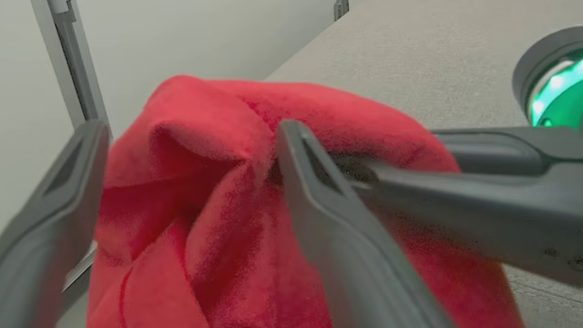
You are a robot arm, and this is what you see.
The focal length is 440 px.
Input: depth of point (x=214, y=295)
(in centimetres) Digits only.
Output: 11.0
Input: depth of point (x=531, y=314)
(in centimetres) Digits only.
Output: 34.7
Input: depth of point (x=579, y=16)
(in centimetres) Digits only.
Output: 70.5
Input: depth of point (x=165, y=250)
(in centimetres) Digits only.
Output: 11.2
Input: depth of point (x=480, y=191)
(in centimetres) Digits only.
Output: 11.6
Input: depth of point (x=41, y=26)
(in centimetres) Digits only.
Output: 56.3
